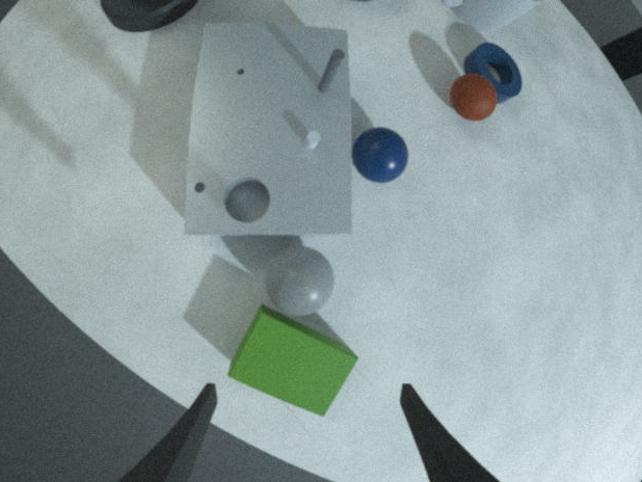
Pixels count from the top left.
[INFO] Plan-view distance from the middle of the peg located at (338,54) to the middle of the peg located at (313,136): 3.7 cm
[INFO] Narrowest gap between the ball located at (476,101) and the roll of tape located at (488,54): 0.7 cm
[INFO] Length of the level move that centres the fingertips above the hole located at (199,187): 10.7 cm
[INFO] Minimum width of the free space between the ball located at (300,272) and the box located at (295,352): 0.5 cm
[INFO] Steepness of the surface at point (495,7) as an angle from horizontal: 86°
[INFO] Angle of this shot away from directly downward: 11°
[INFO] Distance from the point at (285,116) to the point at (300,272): 8.9 cm
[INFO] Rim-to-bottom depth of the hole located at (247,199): 2.2 cm
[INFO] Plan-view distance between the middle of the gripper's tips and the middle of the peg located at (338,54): 15.6 cm
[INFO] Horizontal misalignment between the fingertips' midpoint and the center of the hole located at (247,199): 9.0 cm
